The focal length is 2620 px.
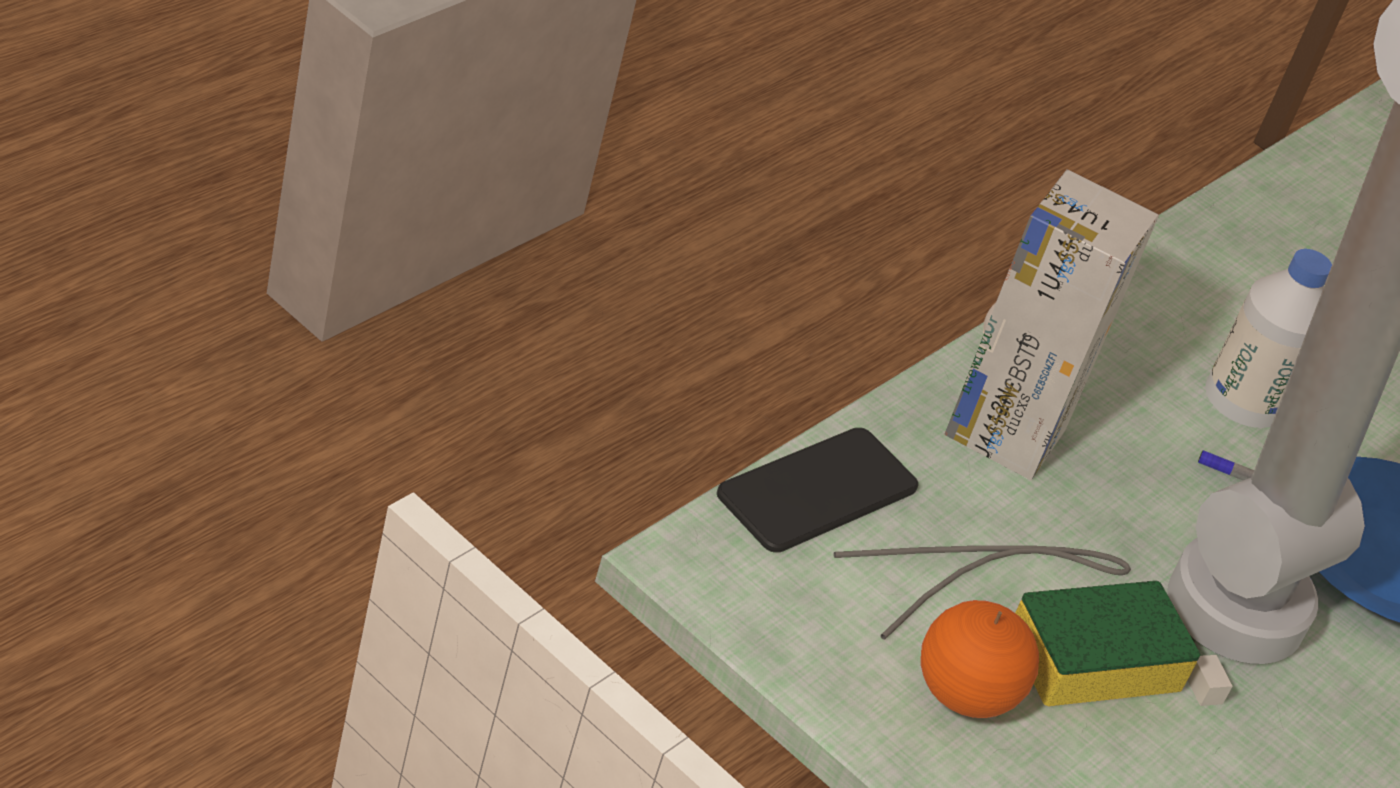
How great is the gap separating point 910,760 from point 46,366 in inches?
64.69

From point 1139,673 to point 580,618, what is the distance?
1259 mm

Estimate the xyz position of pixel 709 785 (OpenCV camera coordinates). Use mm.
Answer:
(5, 214, 1437)

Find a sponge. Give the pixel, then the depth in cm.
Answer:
(1107, 642), 177.1 cm

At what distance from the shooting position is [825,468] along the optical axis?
1882mm

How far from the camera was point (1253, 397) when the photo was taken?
2016mm

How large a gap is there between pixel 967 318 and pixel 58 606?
1.29 metres

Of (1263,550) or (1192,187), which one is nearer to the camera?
(1263,550)

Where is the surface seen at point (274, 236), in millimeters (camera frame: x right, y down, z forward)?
(-537, -199, 3312)

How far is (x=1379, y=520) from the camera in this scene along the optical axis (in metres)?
1.98

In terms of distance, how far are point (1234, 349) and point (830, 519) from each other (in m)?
0.38

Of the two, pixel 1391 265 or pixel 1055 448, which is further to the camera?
pixel 1055 448

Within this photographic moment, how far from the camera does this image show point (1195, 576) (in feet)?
6.05

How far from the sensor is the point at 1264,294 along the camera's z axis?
198.1 cm

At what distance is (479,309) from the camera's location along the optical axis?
3297 millimetres

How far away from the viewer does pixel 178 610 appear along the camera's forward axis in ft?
9.30

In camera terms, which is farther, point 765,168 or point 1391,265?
point 765,168

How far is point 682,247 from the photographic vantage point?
136.83 inches
